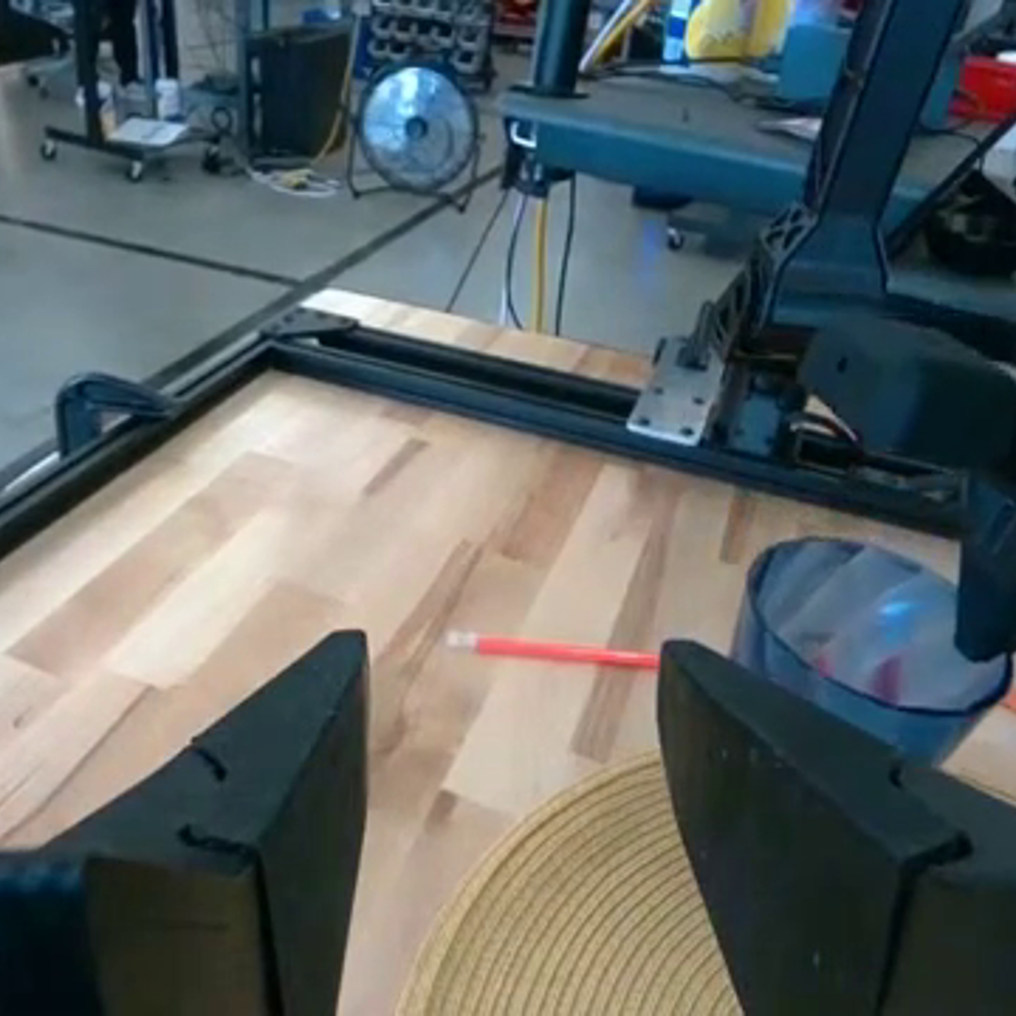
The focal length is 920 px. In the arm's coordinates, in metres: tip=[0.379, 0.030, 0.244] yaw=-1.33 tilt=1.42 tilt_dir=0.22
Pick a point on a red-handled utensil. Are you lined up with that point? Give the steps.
Red-handled utensil: pixel (560, 656)
Spot straight below the gripper: below the image
Gap right in the image ≈ 0.074 m
Gap up in the image ≈ 0.286 m
Image right, in the arm's axes = (cos(yaw), sin(yaw)) = (cos(-1.33), sin(-1.33)) = (0.238, -0.971)
Image up, in the arm's axes = (-sin(yaw), cos(yaw)) = (0.971, 0.238)
Move = gap right × image right + gap up × image up = 0.074 × (0.238, -0.971) + 0.286 × (0.971, 0.238) = (0.295, -0.004) m
New position = tip + move = (0.379, 0.030) + (0.295, -0.004) = (0.674, 0.026) m
Length of the move = √(0.295² + (-0.004)²) = 0.295 m
Lined up (within 0.02 m)? 0.295 ≥ 0.02, so no
